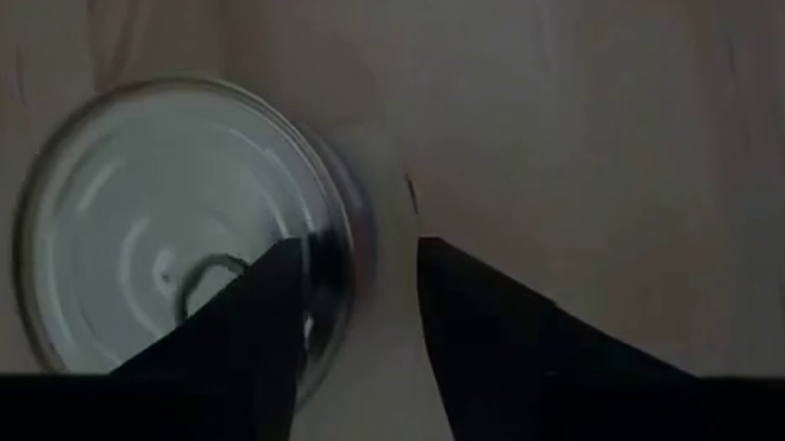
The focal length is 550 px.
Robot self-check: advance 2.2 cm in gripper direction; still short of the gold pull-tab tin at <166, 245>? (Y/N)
N
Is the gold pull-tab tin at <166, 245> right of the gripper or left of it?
left
